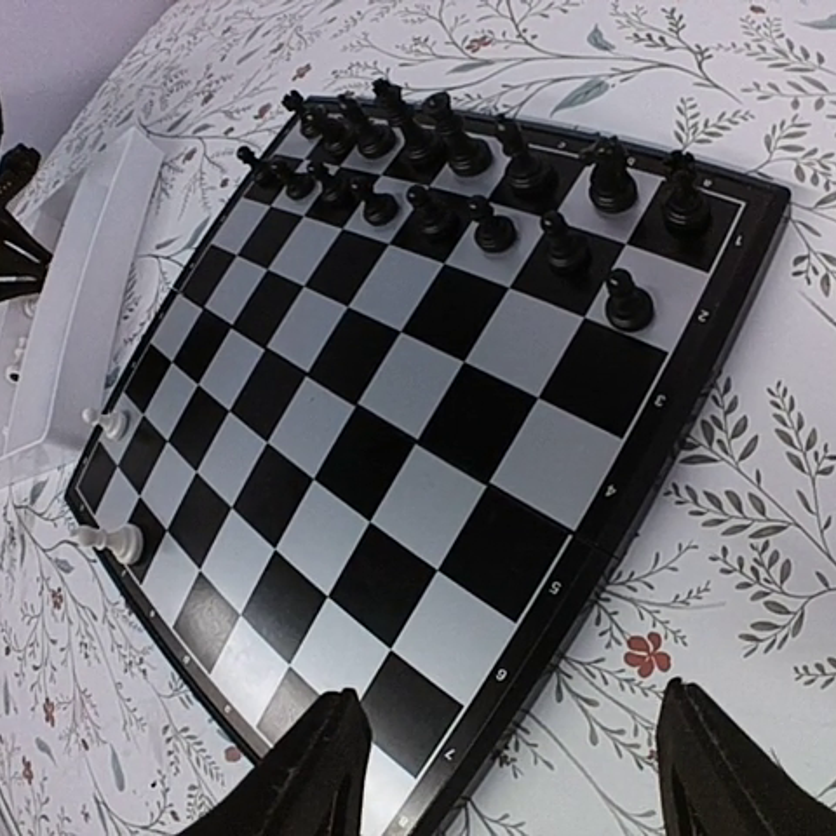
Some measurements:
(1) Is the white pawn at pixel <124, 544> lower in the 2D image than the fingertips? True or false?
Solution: False.
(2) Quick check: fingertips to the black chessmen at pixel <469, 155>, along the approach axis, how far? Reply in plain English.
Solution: The forward offset of the black chessmen at pixel <469, 155> from the gripper's fingertips along the gripper's axis is 19.0 cm.
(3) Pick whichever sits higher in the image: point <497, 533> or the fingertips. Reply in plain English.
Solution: Point <497, 533> is higher in the image.
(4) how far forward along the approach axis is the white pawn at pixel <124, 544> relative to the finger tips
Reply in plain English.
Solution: The approach depth from the fingertips to the white pawn at pixel <124, 544> is about 12.5 cm.
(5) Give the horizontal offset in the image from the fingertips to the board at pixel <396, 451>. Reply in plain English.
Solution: Measured left/right from the fingertips, the board at pixel <396, 451> sits 3.7 cm to the left.
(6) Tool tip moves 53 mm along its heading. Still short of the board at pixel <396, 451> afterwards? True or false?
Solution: True
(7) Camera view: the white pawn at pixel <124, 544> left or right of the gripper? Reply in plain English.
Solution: The white pawn at pixel <124, 544> is positioned to the gripper's left.
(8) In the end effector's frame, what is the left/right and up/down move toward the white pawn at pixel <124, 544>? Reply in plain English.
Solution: In the gripper's frame, pointing the fingers straight at the white pawn at pixel <124, 544> calls for a shift of 17.6 cm to the left and 6.7 cm down.
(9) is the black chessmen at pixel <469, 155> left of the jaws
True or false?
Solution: True
